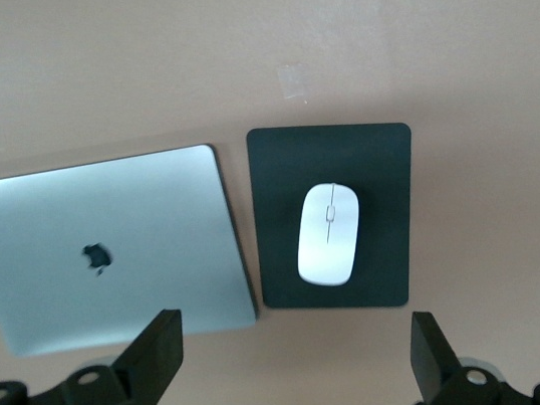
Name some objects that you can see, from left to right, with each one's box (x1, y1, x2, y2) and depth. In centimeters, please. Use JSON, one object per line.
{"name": "black mouse pad", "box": [247, 124, 411, 308], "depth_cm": 39.0}
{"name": "white computer mouse", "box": [298, 183, 359, 285], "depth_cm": 39.2}

